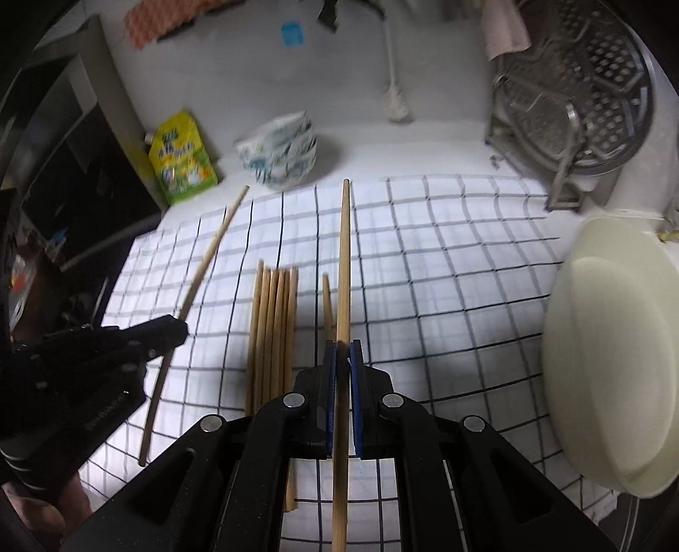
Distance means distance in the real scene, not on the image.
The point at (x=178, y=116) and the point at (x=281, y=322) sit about 17.1in from each other.
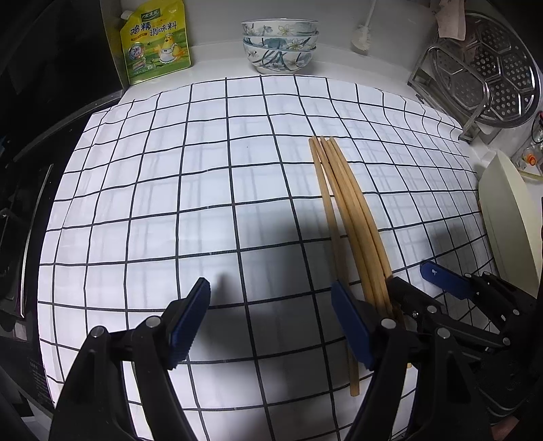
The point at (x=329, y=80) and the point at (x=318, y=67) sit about 5.1in from each other.
